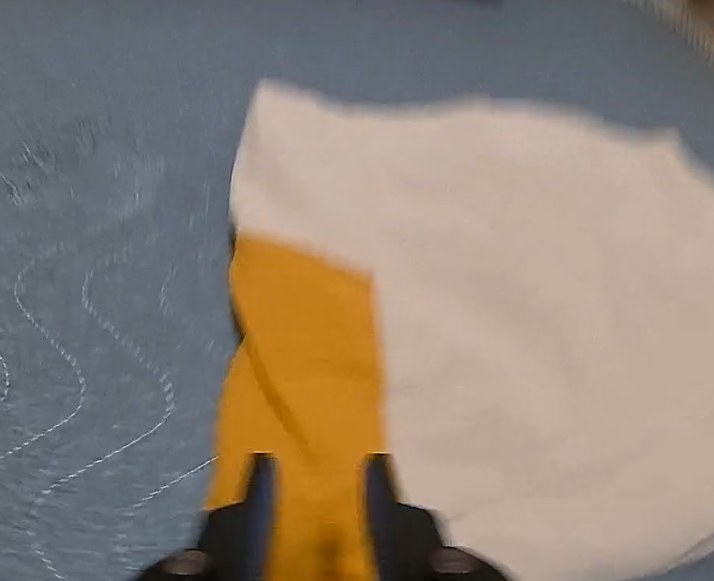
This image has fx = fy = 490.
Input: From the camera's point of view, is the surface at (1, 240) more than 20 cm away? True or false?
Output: true
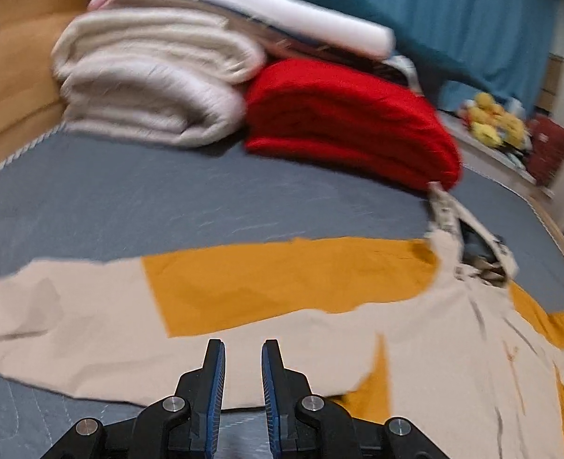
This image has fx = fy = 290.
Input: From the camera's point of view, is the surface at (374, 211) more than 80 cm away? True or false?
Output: false
